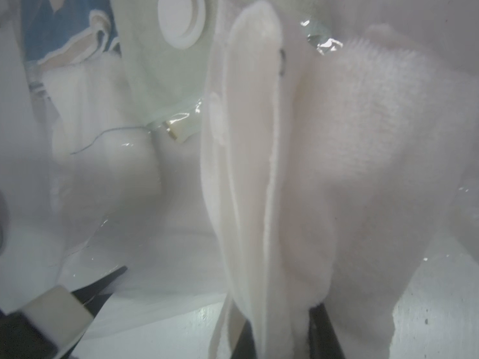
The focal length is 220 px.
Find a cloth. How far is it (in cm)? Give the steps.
Location: (103, 148)
Edge pixels: (67, 66), (114, 209)
Apparent span = sqrt((114 - 67)^2 + (209 - 66)^2) = 151 px
Real span: about 19.0 cm
Distance from the camera = focal length * real span / apparent span = 220 * 19.0 / 151 = 27.7 cm
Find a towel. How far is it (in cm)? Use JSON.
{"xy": [337, 137], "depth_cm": 7.1}
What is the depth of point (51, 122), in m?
0.328
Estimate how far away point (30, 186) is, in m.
0.360
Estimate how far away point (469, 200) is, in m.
0.144
